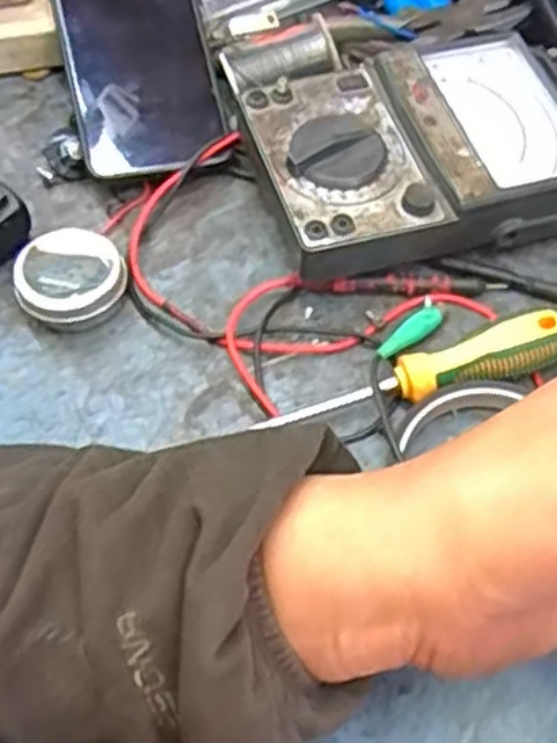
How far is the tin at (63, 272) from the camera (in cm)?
43.2
